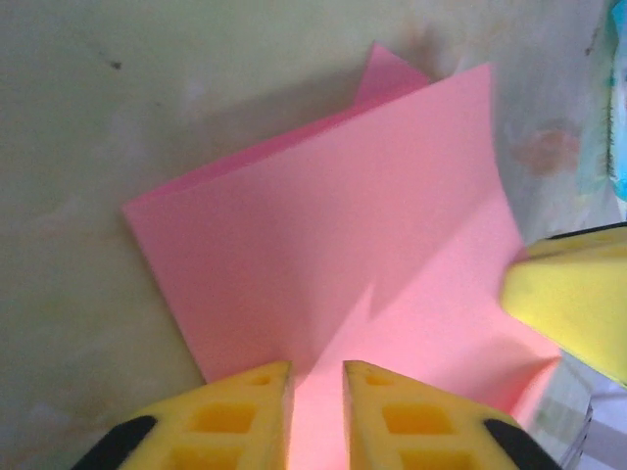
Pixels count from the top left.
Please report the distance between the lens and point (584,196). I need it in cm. About 26.8 cm.
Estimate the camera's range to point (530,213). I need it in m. About 0.199 m from the camera.
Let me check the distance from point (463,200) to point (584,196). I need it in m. Estimated: 0.197 m.
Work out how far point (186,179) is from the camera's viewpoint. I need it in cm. Roughly 7.0 cm.
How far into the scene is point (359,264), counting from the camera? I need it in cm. That's 10.4 cm.
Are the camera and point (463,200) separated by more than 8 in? No
